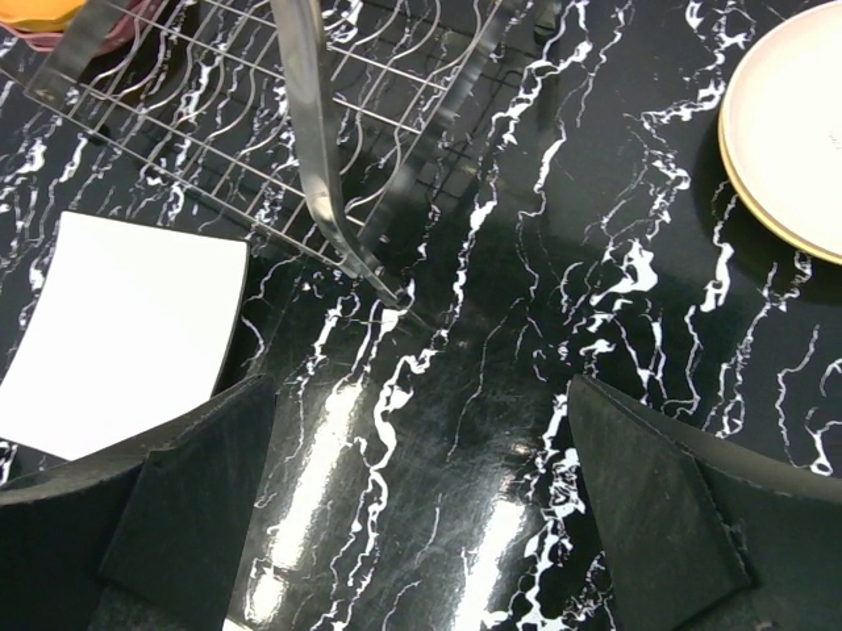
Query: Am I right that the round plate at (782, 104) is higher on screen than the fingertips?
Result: yes
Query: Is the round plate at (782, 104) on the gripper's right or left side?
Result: right
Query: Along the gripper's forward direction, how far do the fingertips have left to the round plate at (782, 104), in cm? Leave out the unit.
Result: 26
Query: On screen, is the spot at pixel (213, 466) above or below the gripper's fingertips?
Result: below
